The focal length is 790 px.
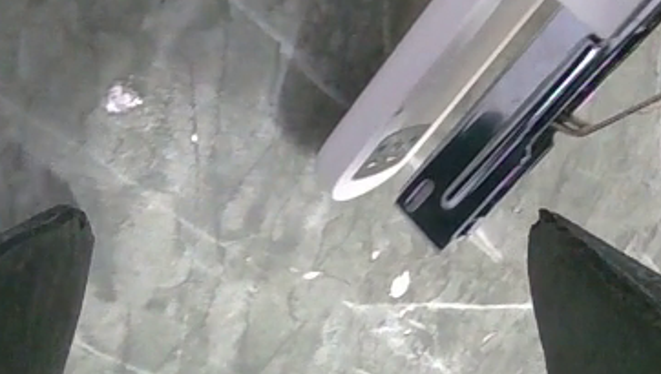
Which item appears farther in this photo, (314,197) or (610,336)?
(314,197)

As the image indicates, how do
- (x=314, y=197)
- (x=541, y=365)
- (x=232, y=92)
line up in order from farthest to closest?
(x=541, y=365)
(x=314, y=197)
(x=232, y=92)

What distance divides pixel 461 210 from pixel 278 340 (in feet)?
0.225

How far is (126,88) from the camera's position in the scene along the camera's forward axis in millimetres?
146

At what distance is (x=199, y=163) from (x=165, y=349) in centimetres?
4.9

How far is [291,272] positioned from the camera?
0.190m

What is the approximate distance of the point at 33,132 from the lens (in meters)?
0.142

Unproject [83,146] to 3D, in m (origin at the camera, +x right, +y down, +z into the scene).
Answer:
(-0.046, -0.008, 0.148)

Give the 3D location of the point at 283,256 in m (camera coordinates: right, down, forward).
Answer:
(-0.011, 0.016, 0.186)

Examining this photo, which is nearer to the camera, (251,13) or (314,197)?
(251,13)

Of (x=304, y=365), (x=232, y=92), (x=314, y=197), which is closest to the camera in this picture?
(x=232, y=92)

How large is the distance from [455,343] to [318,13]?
11.9 centimetres

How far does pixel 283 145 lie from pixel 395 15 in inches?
1.43

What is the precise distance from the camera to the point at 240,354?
0.196 meters

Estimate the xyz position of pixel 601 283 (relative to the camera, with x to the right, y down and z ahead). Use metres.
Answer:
(0.037, 0.013, 0.107)

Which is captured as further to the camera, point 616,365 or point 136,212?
point 136,212

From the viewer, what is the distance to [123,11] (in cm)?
13.8

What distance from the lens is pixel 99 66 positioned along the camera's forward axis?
141mm

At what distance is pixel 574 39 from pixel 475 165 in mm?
30

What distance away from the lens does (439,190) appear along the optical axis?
0.153 meters

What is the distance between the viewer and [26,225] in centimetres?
13.1

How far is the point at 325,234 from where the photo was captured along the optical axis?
188mm

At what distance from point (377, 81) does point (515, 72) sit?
0.026 meters
